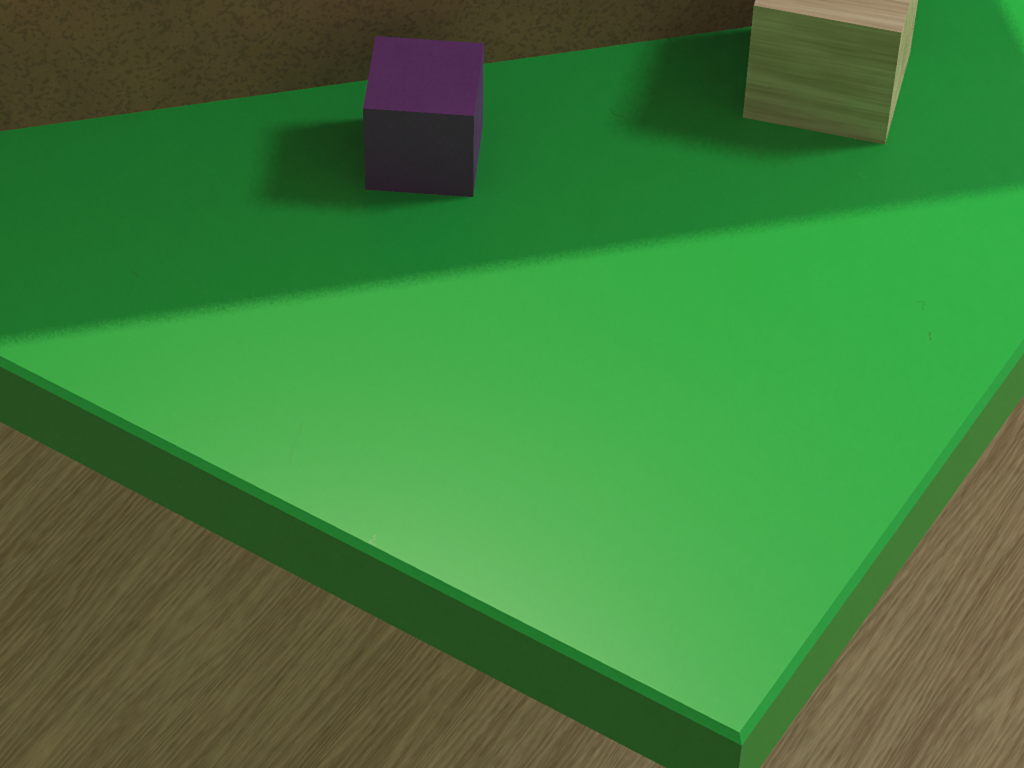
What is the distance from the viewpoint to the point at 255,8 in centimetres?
90.1

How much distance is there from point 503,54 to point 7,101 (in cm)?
15.7

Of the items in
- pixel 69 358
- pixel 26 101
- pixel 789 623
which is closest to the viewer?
pixel 789 623

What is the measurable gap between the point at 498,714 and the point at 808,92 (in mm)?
750

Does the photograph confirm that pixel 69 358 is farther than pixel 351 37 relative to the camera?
No

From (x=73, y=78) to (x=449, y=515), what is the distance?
200 millimetres

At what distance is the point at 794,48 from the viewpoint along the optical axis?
898 millimetres

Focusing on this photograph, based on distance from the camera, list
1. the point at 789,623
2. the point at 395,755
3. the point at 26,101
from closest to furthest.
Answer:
the point at 789,623 → the point at 26,101 → the point at 395,755

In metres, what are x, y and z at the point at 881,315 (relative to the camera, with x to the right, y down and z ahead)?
(0.109, -0.020, 0.865)

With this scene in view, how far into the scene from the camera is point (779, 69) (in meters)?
0.905

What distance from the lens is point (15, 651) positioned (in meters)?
1.625

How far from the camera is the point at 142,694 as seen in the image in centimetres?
160.7

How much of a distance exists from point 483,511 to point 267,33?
187 millimetres

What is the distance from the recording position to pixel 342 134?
915 millimetres

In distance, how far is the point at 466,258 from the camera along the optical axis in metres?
0.878

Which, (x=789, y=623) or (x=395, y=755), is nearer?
(x=789, y=623)

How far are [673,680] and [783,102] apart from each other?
22.3 cm

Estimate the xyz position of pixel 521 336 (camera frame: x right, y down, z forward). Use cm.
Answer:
(0.3, -1.4, 85.6)

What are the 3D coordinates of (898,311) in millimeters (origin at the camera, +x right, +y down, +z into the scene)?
(114, -21, 866)

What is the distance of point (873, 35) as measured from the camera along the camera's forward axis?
886 millimetres

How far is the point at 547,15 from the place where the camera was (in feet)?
3.051

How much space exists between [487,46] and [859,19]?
12.2cm
